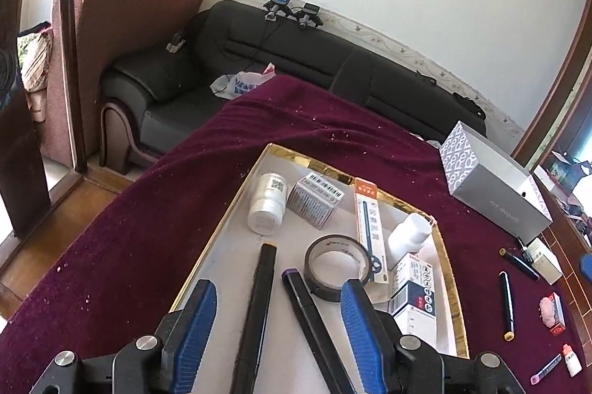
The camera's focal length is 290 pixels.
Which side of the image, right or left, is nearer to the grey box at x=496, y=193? right
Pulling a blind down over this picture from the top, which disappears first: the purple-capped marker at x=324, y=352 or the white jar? the white jar
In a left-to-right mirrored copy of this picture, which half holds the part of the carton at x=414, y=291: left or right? left
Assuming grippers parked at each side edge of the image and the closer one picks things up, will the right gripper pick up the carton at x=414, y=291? yes
